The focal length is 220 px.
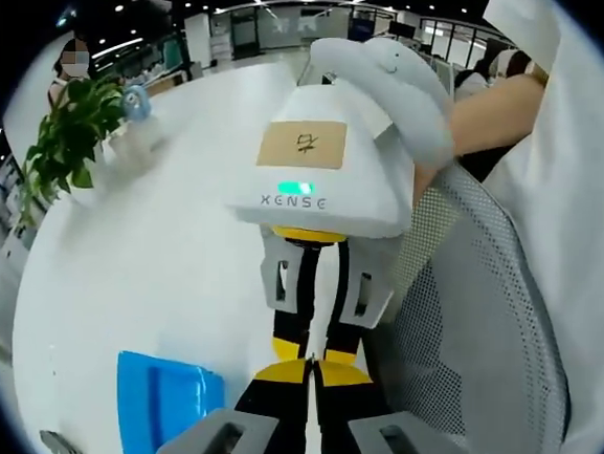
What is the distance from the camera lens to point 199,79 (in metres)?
1.07

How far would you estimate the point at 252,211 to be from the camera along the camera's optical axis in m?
0.06

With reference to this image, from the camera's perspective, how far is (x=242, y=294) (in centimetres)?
24.7

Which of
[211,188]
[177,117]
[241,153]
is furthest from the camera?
[177,117]

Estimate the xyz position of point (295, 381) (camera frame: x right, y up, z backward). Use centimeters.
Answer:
(-0.3, -6.3, -7.5)

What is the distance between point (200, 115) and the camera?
60.3cm

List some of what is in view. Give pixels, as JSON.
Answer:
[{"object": "grey mesh chair", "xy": [491, 326]}]

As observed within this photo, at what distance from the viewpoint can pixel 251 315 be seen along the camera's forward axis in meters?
0.23

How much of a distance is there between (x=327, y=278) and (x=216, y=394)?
183mm

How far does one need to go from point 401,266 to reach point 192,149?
50.4 cm

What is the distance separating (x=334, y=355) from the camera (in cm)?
12.7

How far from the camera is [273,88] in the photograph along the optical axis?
714 millimetres

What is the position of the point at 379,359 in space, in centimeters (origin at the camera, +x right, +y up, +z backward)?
(9.3, -15.7, -22.0)

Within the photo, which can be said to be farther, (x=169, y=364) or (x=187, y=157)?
(x=187, y=157)

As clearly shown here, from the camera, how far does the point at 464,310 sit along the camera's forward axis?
15.1 centimetres

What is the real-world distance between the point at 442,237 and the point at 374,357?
161 millimetres

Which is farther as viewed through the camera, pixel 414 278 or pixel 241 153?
pixel 241 153

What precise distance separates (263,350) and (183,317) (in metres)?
0.11
